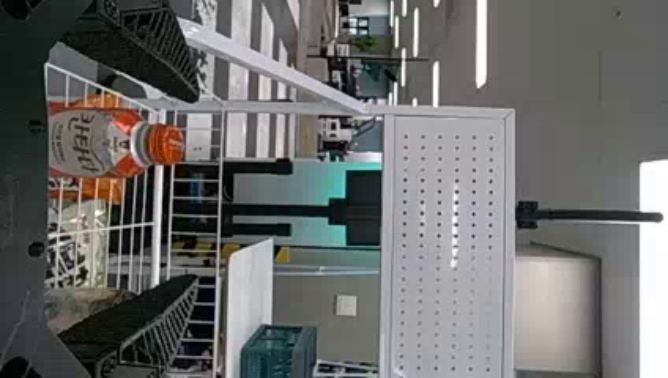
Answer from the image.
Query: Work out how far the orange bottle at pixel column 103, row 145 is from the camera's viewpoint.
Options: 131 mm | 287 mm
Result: 287 mm
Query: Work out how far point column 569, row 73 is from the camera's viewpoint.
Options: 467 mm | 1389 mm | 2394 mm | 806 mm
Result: 2394 mm
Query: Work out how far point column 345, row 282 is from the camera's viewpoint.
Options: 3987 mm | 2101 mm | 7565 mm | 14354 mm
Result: 2101 mm
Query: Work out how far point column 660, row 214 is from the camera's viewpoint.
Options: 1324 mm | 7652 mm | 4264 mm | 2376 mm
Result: 1324 mm
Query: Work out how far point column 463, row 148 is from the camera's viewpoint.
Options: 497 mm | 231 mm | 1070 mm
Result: 497 mm
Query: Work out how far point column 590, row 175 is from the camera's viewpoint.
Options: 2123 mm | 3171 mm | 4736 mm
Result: 2123 mm
